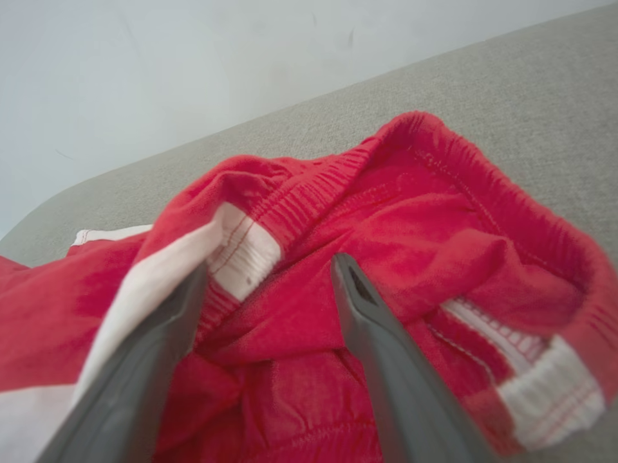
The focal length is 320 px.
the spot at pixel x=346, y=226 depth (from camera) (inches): 4.9
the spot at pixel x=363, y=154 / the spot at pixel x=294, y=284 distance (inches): 2.5
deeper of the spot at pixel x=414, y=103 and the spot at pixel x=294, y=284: spot at pixel x=414, y=103
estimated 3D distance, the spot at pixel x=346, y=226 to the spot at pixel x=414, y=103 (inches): 5.1
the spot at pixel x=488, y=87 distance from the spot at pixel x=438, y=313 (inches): 6.1
